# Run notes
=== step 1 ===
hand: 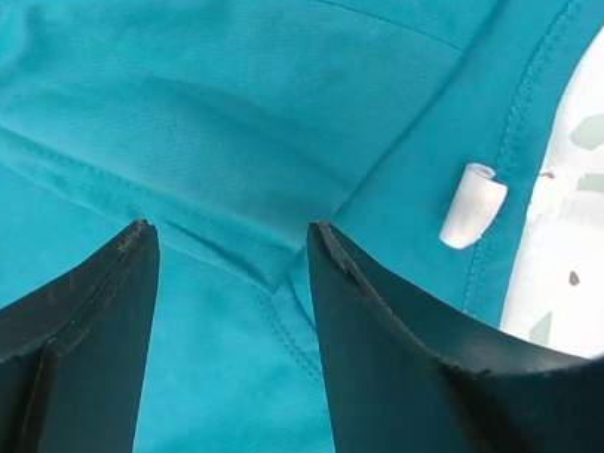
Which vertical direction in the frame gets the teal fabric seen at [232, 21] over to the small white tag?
Down.

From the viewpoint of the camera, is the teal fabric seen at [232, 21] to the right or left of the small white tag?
Left.

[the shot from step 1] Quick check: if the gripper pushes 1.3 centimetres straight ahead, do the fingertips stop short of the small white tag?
Yes.

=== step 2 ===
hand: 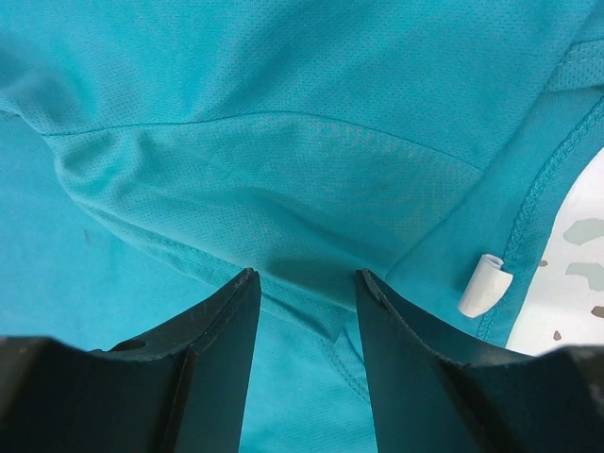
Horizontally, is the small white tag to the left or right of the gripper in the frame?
Right.

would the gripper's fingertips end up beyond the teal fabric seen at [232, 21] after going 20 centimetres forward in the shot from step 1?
Yes.

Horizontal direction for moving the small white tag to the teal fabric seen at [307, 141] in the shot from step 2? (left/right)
Left.

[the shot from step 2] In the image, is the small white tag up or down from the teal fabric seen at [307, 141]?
Down.

